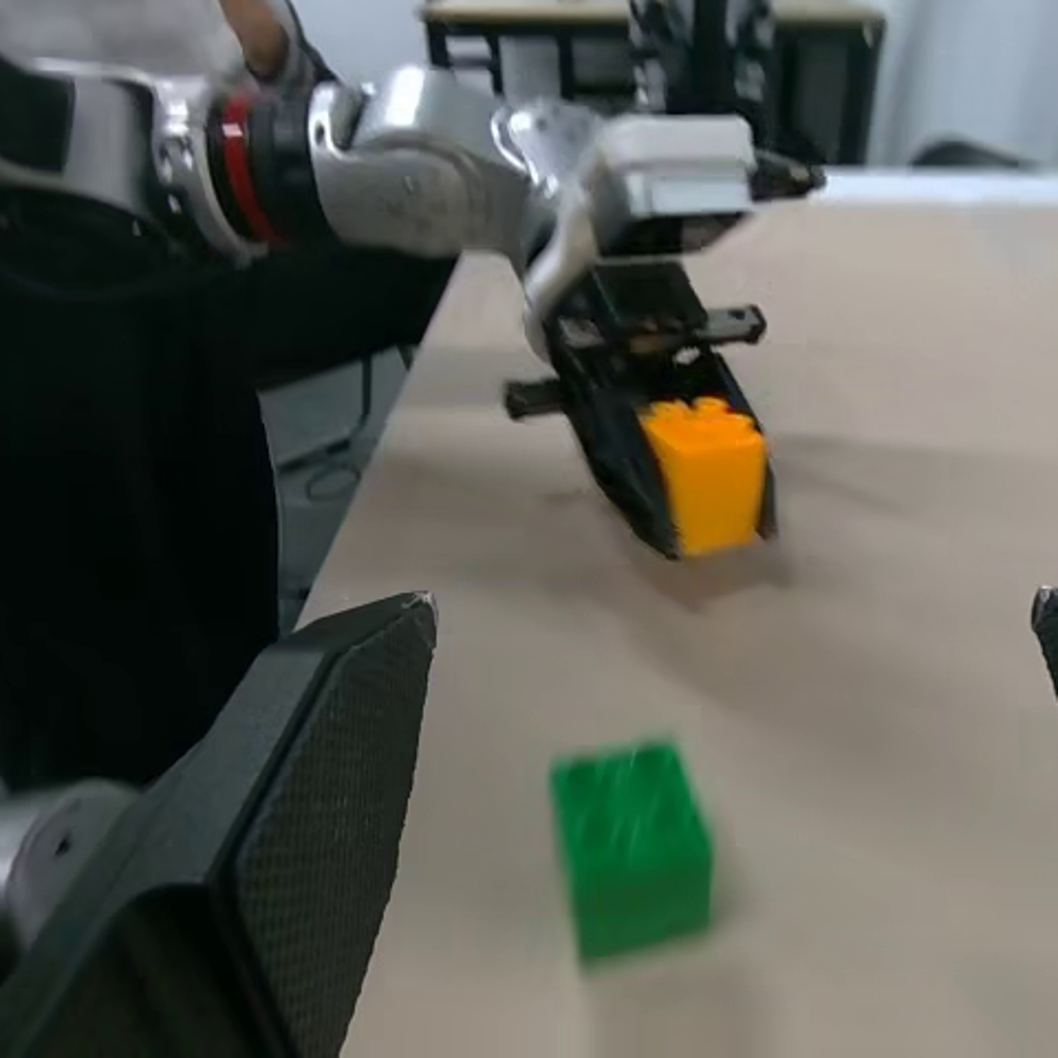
how long is the green cube at [633, 836] actually, not in the image
1) 4.3 centimeters
2) 2.0 centimeters
3) 9.2 centimeters
4) 0.9 centimeters
1
How wide do my fingers need to spread to hold the green cube at [633, 836]?
1) 12.5 centimeters
2) 3.0 centimeters
3) 1.4 centimeters
4) 6.1 centimeters
2
I want to know how far the green cube at [633, 836] is from the camera.
1) 17.6 centimeters
2) 28.7 centimeters
1
